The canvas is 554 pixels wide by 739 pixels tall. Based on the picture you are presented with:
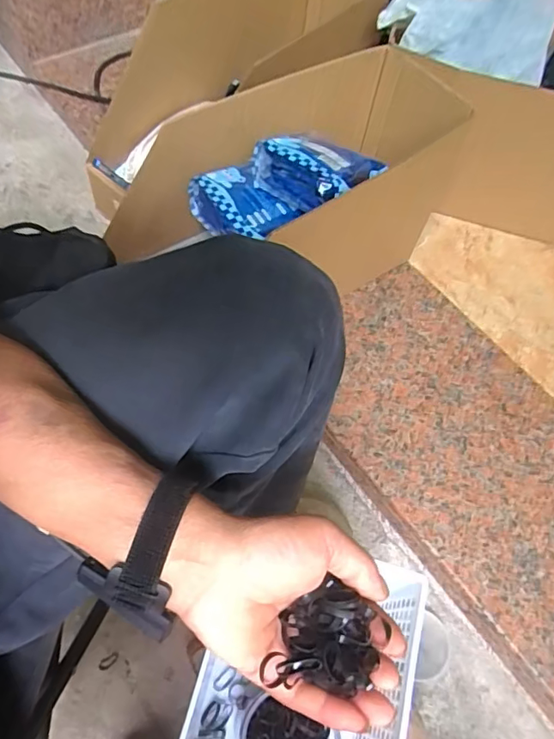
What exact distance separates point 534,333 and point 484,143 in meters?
0.319

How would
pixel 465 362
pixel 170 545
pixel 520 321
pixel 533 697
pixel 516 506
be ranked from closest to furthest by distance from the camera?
pixel 170 545
pixel 533 697
pixel 516 506
pixel 465 362
pixel 520 321

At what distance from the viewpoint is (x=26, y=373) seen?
290 millimetres

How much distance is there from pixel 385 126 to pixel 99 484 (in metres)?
0.643

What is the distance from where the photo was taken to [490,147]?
889mm

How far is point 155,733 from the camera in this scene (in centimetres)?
55.2

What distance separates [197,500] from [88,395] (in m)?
0.103

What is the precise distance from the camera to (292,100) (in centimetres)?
69.0

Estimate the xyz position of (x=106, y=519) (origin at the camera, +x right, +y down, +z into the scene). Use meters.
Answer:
(-0.094, 0.083, 0.264)

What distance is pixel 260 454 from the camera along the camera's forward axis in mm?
317

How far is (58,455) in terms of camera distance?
0.273 meters

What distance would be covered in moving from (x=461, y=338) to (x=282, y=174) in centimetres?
38.9

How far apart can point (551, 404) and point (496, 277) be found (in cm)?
26.8

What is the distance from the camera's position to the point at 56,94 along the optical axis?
1.021 m

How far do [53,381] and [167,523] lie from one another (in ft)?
0.376

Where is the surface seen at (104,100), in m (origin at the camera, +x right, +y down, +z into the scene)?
(-0.336, -0.514, 0.999)

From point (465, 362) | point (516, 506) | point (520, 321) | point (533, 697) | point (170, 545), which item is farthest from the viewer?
point (520, 321)

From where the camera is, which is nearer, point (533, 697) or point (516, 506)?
point (533, 697)

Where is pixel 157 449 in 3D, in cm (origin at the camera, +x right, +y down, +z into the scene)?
(-7.7, 5.2, 31.5)

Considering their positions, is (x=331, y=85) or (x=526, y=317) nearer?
(x=331, y=85)

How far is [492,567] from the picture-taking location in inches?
24.98

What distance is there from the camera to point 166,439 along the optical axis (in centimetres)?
30.7
